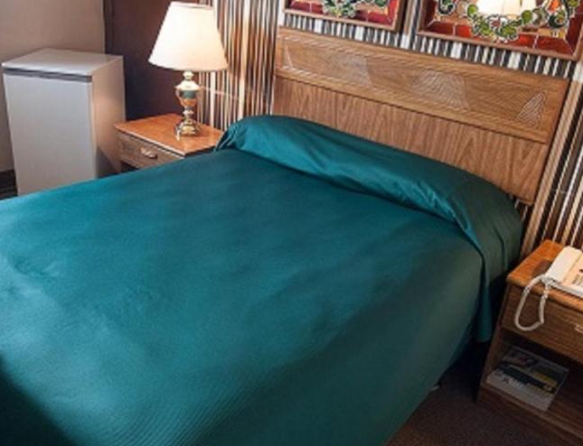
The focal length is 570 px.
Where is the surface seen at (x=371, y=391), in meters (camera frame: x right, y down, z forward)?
(0.19, 0.41, 1.44)

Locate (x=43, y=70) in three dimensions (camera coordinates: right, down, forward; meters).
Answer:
(-1.28, -0.79, 2.86)

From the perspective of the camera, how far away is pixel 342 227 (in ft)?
6.31

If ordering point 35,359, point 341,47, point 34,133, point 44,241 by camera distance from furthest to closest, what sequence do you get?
point 34,133 > point 341,47 > point 44,241 > point 35,359

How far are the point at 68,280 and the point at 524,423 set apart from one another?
1.60 meters

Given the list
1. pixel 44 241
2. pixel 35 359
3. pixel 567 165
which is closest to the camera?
pixel 35 359

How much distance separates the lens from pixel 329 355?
133 centimetres

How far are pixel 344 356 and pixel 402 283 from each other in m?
0.36

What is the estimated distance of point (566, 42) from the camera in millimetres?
1965

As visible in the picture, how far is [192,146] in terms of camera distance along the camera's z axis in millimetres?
2725

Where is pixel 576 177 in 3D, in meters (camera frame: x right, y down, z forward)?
(0.97, -0.16, 2.08)

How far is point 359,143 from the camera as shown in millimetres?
2357

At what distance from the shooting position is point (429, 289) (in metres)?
1.68

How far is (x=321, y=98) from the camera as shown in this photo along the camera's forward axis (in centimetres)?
259

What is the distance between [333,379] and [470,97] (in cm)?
132

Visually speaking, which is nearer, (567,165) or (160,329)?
(160,329)

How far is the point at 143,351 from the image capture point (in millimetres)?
1249

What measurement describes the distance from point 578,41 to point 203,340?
1.54 m

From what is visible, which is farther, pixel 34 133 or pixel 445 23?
pixel 34 133

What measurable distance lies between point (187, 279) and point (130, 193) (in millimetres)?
629

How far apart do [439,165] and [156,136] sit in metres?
1.39

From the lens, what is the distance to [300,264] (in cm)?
168
